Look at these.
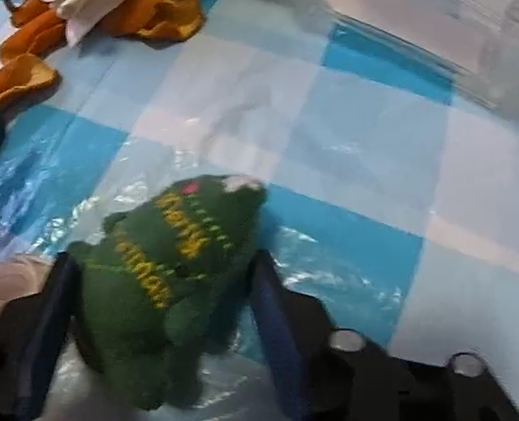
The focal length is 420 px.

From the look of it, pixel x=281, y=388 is 9 centimeters from the camera.
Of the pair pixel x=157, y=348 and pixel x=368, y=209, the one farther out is pixel x=368, y=209.
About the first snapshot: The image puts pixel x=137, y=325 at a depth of 10 centimeters.
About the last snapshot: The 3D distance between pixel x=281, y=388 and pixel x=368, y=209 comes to 7 centimeters.
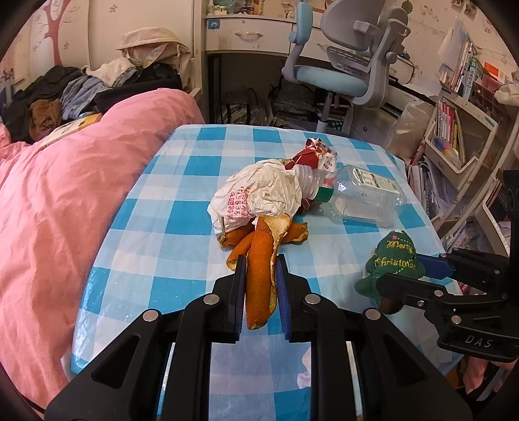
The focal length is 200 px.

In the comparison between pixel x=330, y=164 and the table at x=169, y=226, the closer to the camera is the table at x=169, y=226.
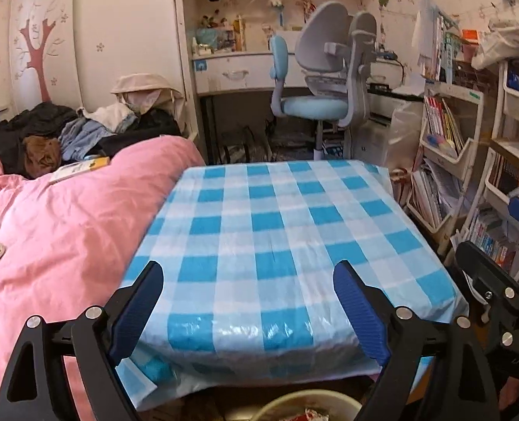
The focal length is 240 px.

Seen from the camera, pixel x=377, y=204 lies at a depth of 45 centimeters.
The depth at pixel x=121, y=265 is 32 centimeters.
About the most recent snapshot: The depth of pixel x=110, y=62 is 86 centimeters.
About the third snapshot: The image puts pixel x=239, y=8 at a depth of 118 centimeters.
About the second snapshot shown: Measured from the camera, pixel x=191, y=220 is 23 centimeters away.
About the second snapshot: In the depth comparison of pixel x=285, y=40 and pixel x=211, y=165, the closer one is pixel x=211, y=165.
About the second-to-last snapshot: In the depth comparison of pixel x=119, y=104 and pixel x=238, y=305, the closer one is pixel x=238, y=305.
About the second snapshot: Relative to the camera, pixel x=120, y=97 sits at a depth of 45 centimeters.
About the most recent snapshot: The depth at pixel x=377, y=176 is 59 centimeters.
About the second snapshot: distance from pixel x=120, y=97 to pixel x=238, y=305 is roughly 70 centimeters
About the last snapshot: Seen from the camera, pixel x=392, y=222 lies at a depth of 39 centimeters.
